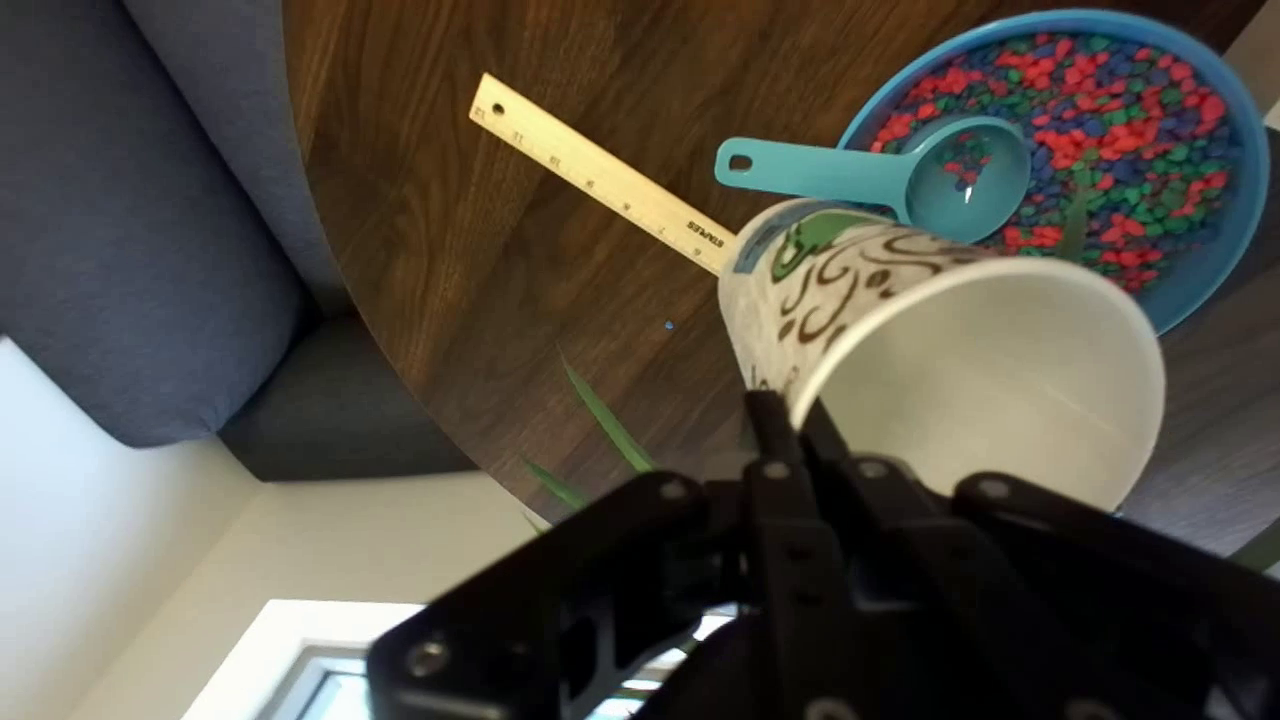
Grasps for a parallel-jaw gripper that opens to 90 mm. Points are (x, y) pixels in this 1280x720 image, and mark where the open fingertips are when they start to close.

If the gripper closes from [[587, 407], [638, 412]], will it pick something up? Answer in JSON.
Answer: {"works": false, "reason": "slips"}

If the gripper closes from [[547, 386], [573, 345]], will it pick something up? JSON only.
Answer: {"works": false, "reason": "misses"}

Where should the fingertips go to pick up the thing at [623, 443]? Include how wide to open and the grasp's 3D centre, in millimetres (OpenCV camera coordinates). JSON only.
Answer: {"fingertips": [[588, 421], [643, 403]], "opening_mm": 54, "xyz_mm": [-22, 36, 549]}

